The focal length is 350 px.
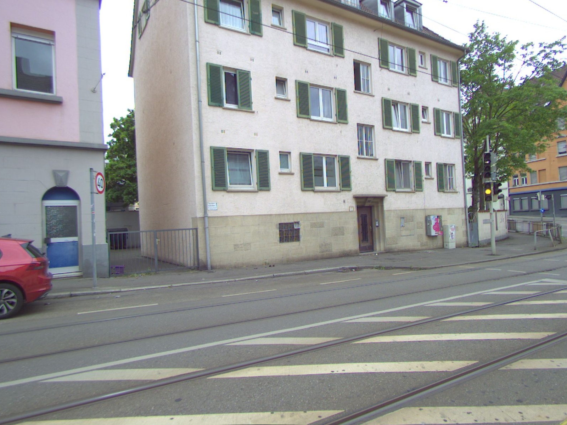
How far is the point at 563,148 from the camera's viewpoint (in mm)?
48543

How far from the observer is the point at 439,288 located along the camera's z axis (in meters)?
7.99

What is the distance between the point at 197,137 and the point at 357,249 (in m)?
8.62

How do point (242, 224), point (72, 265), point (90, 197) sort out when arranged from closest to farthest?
point (90, 197)
point (72, 265)
point (242, 224)

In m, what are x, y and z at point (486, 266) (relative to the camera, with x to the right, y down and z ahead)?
(6.51, 1.66, 11.60)

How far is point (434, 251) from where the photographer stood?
15.8m

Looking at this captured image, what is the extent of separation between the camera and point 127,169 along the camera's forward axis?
23.5m

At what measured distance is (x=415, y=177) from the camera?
61.3 feet

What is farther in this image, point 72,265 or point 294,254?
point 294,254

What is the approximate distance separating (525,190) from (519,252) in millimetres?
46425

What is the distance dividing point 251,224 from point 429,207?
35.9 ft

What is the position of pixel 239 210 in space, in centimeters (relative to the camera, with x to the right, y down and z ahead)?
(-167, -7, 1287)

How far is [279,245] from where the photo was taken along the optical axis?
13.8m

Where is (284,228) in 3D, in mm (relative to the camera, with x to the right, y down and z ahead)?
(27, 619, 14051)

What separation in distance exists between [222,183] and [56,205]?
519 cm

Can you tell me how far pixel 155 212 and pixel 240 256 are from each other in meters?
6.17

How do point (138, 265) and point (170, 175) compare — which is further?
point (170, 175)

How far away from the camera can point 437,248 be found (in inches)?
675

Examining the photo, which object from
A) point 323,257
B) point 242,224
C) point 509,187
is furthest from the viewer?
point 509,187

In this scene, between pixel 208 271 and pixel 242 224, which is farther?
pixel 242 224

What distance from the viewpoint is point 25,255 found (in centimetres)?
625

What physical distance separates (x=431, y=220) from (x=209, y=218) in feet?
40.3

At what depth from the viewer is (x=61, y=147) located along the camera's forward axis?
977 centimetres
